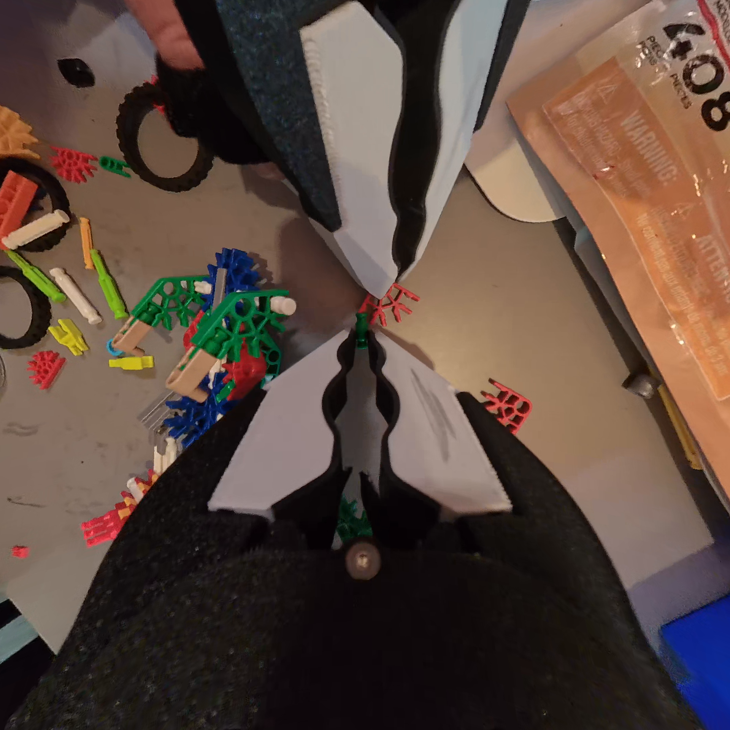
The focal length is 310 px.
<question>10 in — is the black tyre at (162, 138) closer than that to the camera?</question>
<answer>yes</answer>
<question>I need the actual distance from the black tyre at (162, 138) to the surface at (32, 9), not the on-screen one. Reply in plain English.</question>
<answer>Around 3.3 in.</answer>
<question>what's the real distance the surface at (448, 327) to the surface at (495, 241)
Reply in plain English.</question>
<answer>That's roughly 1.8 in.</answer>
<question>Which is more close to camera, the surface at (422, 49) or the surface at (726, 58)? Reply in plain English.</question>
<answer>Should be the surface at (422, 49).</answer>
<question>Let me check the distance from the surface at (710, 324) to the surface at (726, 58). Reply in plain English.</question>
<answer>4.3 in or so.</answer>
<question>Please determine whether the surface at (32, 9) is closer to the camera than the surface at (710, 324).</question>
<answer>no</answer>
<question>What's the distance to the surface at (160, 412) from the camera position? Reply in plain English.</question>
<answer>The depth is 6.0 in.</answer>
